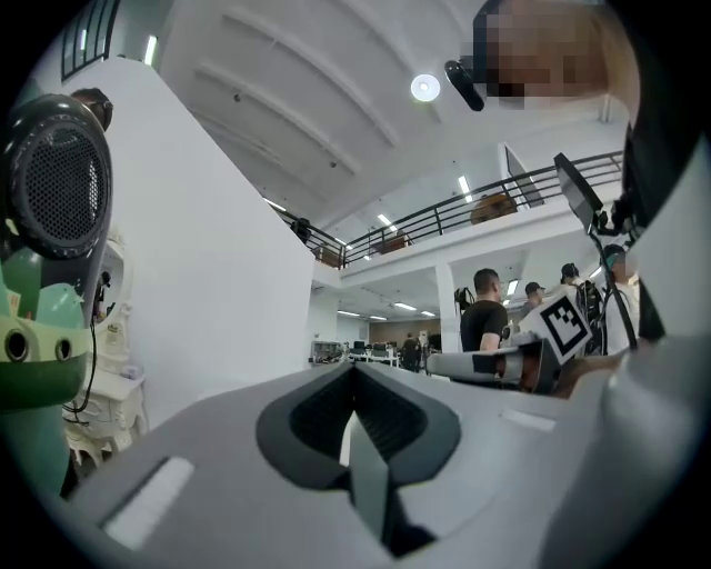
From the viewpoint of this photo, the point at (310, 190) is 18 feet away.
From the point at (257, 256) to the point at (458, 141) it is 17 feet.
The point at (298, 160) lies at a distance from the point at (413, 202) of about 15 feet.
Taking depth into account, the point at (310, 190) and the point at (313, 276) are 13 feet apart.
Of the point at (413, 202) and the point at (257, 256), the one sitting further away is the point at (413, 202).
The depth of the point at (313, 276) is 12 feet.
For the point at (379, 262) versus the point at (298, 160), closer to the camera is the point at (379, 262).
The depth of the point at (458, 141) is 10 feet.
